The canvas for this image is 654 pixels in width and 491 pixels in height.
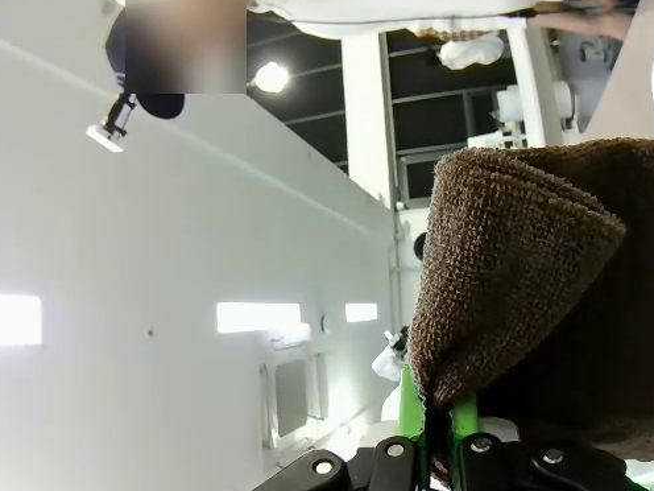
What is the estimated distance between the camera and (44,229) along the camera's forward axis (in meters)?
1.616

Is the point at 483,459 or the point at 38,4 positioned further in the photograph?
the point at 38,4

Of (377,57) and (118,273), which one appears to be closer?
(118,273)

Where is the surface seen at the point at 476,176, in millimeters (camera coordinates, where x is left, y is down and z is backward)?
(-35, -16, -109)

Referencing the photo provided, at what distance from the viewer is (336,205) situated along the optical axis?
178.91 inches

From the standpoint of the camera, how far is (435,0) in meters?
0.682

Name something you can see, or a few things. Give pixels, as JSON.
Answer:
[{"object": "folded brown cloth", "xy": [587, 292]}]

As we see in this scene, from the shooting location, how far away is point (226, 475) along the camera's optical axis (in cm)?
245.4

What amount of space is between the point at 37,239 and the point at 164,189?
82.5 cm

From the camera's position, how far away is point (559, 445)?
0.092m

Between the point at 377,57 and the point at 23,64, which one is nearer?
the point at 23,64

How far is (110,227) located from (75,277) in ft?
0.977

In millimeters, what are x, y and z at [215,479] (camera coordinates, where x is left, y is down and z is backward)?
(614, 1268, -2365)

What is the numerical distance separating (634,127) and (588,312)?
0.606 meters

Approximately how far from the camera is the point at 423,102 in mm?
5958

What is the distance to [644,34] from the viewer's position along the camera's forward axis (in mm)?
461

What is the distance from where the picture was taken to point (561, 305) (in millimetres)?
108

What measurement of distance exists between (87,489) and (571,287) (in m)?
2.037
